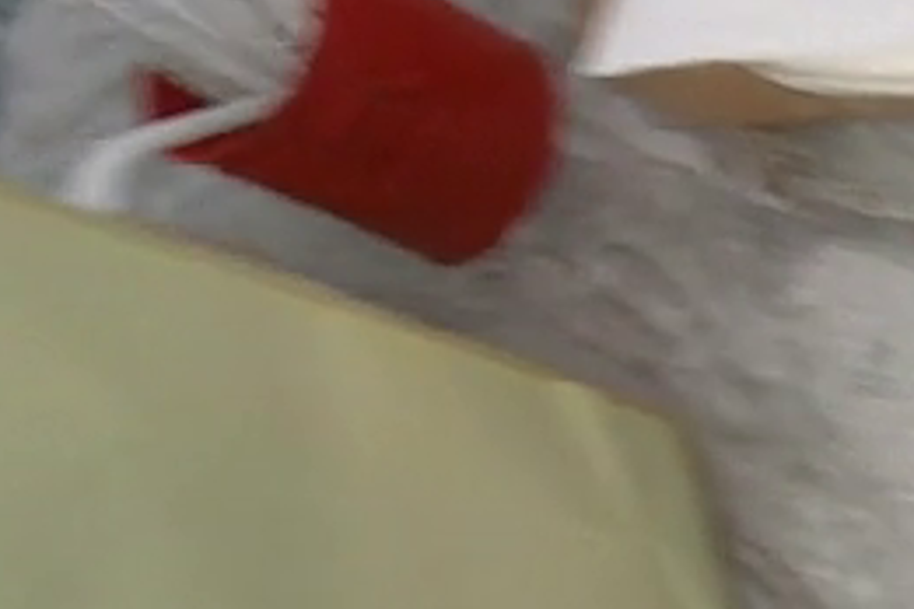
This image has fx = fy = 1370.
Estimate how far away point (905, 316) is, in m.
0.40
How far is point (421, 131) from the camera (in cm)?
45.5
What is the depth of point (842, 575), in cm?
39.7
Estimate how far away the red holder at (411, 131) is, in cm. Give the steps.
Actual size ≈ 8.1 cm
Opposite edges: (334, 213), (444, 2)
Size in pixels = sqrt((444 - 334)^2 + (213 - 2)^2) = 238 px
Distance = focal length * actual size / size in pixels = 1370 * 8.1 / 238 = 46.6 cm
